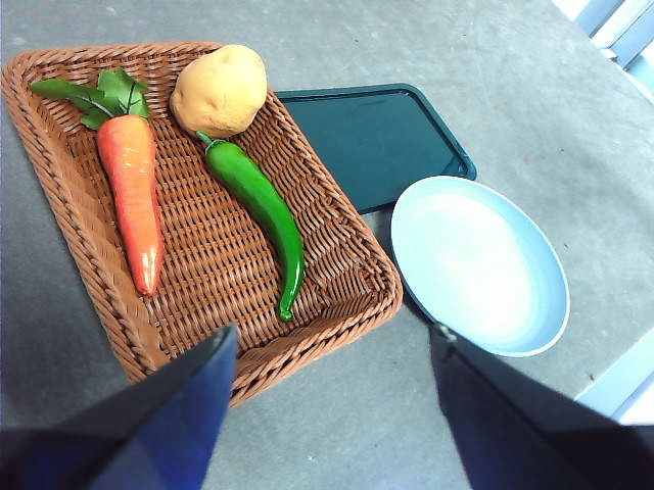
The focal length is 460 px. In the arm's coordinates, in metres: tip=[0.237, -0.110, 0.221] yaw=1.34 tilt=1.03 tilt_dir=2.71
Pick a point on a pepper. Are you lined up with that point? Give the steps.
Pepper: pixel (260, 204)
Where the gripper would land if lowered straight down: (227, 478)
Error right in the picture ≈ -0.007 m (as if seen from straight overhead; perspective puts the point's pixel right of the landing spot)
Error up in the picture ≈ 0.191 m
Picture right, in the arm's axes = (cos(yaw), sin(yaw)) = (cos(1.34), sin(1.34)) = (0.229, 0.973)
Picture up, in the arm's axes = (-sin(yaw), cos(yaw)) = (-0.973, 0.229)
Move = error right × picture right + error up × picture up = -0.007 × (0.229, 0.973) + 0.191 × (-0.973, 0.229) = (-0.187, 0.037) m
Goal = tip + move = (0.237, -0.110) + (-0.187, 0.037) = (0.050, -0.073) m
Length of the move = √((-0.187)² + 0.037²) = 0.191 m
Lined up (within 0.02 m)? 0.191 ≥ 0.02, so no
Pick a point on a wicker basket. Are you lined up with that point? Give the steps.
Wicker basket: pixel (338, 306)
Where the gripper would land if lowered straight down: (227, 478)
Error right in the picture ≈ 0.065 m
Error up in the picture ≈ 0.120 m
Picture right, in the arm's axes = (cos(yaw), sin(yaw)) = (cos(1.34), sin(1.34)) = (0.229, 0.973)
Picture up, in the arm's axes = (-sin(yaw), cos(yaw)) = (-0.973, 0.229)
Move = error right × picture right + error up × picture up = 0.065 × (0.229, 0.973) + 0.120 × (-0.973, 0.229) = (-0.102, 0.091) m
Goal = tip + move = (0.237, -0.110) + (-0.102, 0.091) = (0.135, -0.019) m
Length of the move = √((-0.102)² + 0.091²) = 0.137 m
Lined up (within 0.02 m)? 0.137 ≥ 0.02, so no
